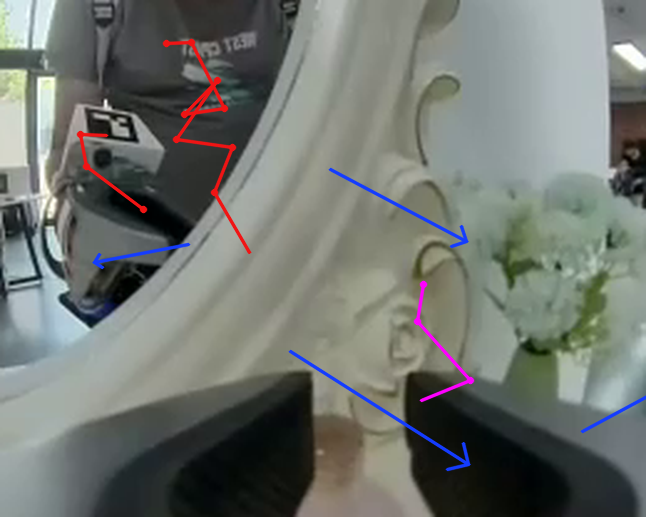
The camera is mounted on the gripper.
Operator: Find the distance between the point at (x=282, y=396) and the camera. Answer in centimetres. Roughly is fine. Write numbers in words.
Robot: ten centimetres
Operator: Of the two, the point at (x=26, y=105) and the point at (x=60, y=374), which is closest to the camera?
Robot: the point at (x=60, y=374)
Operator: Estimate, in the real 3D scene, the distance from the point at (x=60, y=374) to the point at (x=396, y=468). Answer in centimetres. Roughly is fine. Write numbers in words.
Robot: twenty-one centimetres
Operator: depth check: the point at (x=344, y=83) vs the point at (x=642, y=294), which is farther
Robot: the point at (x=642, y=294)
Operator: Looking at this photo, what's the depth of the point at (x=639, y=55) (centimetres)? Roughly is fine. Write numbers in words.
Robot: two hundred ninety-two centimetres
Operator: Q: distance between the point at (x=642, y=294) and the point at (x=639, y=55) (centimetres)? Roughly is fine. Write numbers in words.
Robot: four hundred seventy-five centimetres
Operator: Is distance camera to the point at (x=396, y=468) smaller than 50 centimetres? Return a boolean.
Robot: true
